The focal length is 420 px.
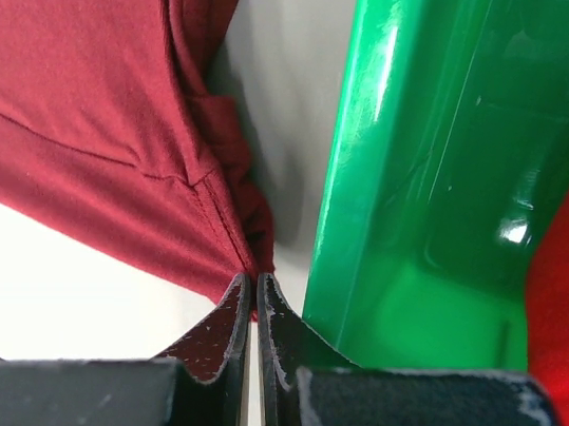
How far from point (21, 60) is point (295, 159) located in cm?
15.3

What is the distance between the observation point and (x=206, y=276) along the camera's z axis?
0.631 feet

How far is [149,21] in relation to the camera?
158mm

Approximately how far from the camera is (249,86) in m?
0.156

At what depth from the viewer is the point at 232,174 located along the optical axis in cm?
16.9

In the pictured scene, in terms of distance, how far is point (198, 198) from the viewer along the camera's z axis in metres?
0.175

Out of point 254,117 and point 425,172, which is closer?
point 425,172

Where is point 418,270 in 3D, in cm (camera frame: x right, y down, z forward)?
(4.9, 2.1, 15.4)

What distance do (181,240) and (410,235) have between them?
10.4cm

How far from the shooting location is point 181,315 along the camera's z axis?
0.787 feet

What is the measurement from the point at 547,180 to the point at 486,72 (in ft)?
0.122

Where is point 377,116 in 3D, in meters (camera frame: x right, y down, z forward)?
(0.017, -0.018, 0.078)

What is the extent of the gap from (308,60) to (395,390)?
12.6cm

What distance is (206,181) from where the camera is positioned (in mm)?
168

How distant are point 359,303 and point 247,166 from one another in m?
0.081

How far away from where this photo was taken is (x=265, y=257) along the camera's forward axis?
0.586 feet

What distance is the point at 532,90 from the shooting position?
0.117 m

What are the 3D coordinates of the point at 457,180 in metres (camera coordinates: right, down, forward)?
(0.056, -0.010, 0.137)

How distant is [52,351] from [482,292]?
37.3cm

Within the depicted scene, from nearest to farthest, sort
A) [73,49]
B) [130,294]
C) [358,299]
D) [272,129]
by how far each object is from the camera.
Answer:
[358,299] → [272,129] → [73,49] → [130,294]

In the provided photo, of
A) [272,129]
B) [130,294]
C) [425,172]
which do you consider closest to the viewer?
[425,172]

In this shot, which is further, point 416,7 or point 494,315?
point 494,315

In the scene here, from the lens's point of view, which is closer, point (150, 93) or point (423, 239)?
point (423, 239)
